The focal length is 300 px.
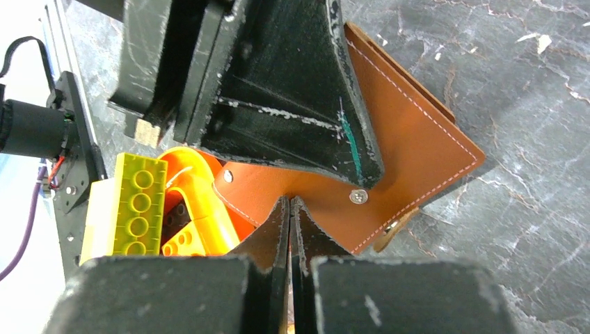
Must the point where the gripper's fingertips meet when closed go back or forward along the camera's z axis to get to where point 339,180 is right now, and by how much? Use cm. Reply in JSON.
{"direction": "back", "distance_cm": 2.0}

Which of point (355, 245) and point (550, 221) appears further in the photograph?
point (355, 245)

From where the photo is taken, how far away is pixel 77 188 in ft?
1.126

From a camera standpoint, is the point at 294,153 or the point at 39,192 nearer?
the point at 294,153

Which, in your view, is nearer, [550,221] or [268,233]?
[268,233]

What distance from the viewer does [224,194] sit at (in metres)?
0.155

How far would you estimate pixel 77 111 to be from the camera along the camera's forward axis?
14.92 inches

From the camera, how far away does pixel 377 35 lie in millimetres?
174

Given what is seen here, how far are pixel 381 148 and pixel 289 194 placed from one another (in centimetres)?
4.9

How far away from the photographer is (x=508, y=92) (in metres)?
0.136

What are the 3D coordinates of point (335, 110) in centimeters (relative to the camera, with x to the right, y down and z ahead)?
(1.5, -2.1, 10.9)

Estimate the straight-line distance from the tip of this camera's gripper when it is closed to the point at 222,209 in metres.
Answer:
0.061

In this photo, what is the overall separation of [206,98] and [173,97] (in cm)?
1.2

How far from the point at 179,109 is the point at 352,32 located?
62mm

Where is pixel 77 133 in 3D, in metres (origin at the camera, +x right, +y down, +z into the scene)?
(-0.262, -0.042, 0.361)

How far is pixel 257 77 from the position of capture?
0.102 m

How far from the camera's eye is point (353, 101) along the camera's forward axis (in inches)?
4.05

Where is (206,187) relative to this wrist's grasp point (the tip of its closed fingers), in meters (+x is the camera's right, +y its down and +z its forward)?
(-0.058, -0.003, 0.056)

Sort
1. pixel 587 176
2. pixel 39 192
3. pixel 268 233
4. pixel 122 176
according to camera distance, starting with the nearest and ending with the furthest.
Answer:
1. pixel 268 233
2. pixel 587 176
3. pixel 122 176
4. pixel 39 192

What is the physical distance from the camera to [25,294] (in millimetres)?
410

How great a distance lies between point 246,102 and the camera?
101mm

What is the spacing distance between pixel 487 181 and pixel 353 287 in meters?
0.133

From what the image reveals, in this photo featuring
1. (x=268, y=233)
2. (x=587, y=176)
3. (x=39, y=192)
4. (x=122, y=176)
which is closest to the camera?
(x=268, y=233)

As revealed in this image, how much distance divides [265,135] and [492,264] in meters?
0.114

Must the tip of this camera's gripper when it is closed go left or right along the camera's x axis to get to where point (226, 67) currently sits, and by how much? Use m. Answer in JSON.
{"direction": "left", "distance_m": 0.017}

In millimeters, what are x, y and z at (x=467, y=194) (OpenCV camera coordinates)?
(81, 12, 140)

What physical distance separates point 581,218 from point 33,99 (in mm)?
673
